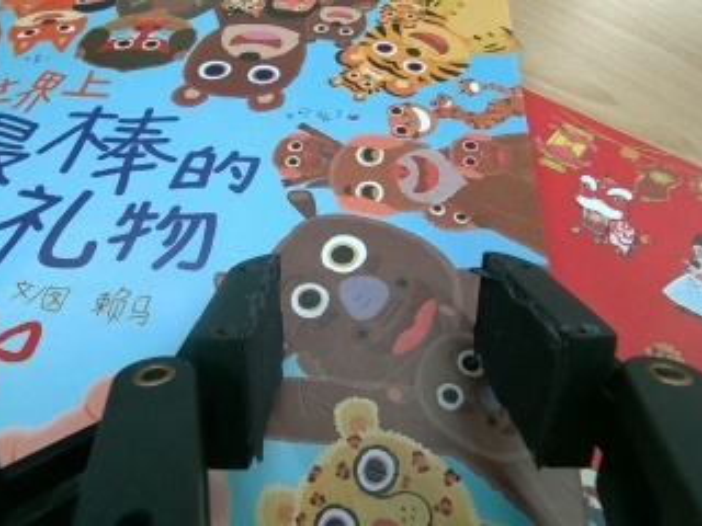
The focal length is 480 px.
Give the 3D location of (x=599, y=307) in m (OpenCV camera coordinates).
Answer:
(0.067, 0.012, 0.129)

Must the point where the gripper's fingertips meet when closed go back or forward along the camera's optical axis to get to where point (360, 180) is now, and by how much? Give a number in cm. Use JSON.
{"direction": "forward", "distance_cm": 2.7}

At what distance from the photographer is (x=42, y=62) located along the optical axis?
0.173m

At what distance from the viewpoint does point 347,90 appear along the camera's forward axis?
163mm

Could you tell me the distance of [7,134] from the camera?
0.494 feet

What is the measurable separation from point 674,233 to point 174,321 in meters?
0.144

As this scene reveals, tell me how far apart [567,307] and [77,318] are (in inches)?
4.20

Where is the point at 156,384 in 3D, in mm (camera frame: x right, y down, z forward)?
(-26, 16, 63)

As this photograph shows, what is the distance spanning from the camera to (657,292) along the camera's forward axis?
0.433ft

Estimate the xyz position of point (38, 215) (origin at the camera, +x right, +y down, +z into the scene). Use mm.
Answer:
(-88, -13, 131)

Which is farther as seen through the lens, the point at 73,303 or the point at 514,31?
the point at 514,31

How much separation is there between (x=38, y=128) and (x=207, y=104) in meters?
0.055

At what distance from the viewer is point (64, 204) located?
0.438ft

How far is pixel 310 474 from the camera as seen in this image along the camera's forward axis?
94 millimetres

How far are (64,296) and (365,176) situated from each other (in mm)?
86

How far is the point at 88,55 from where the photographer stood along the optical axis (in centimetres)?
17.5

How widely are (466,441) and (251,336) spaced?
0.054m

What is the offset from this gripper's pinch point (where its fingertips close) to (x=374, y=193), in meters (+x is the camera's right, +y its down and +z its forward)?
(0.000, -0.026, 0.024)

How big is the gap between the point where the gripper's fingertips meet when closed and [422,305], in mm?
12

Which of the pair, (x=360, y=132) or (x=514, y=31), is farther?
(x=514, y=31)

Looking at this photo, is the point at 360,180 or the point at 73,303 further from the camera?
the point at 360,180

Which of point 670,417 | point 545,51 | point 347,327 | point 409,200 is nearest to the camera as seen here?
point 670,417

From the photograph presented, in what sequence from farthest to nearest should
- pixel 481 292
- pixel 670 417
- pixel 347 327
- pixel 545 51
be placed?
pixel 545 51 > pixel 347 327 > pixel 481 292 > pixel 670 417

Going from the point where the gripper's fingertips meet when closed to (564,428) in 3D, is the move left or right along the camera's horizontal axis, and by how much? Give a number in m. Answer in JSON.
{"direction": "right", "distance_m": 0.025}

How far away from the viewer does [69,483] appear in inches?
2.37

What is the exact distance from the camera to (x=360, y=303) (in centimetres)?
11.6

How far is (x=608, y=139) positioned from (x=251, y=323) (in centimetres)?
15.0
